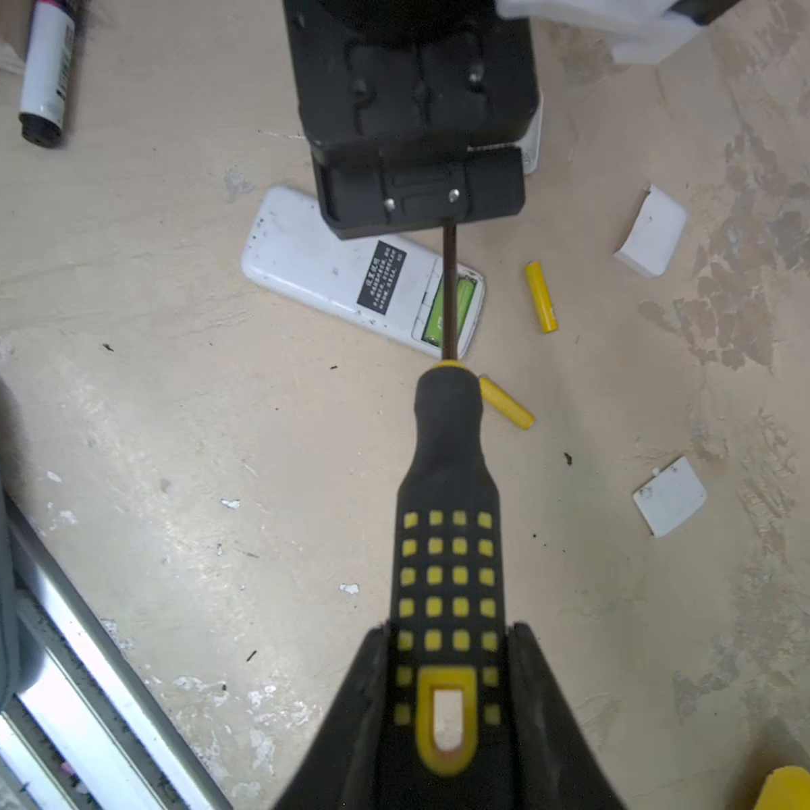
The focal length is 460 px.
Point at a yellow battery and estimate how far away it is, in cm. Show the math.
Pixel: (537, 285)
Endpoints: (531, 262), (551, 331)
Size in the image = √((551 − 531)² + (331 − 262)²) = 72 px
Physical size ≈ 4.3 cm
Depth = focal length × physical size / size in the image = 460 × 4.3 / 72 = 27.5 cm
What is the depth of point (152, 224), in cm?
25.1
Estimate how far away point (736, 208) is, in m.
0.34
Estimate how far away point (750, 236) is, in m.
0.34
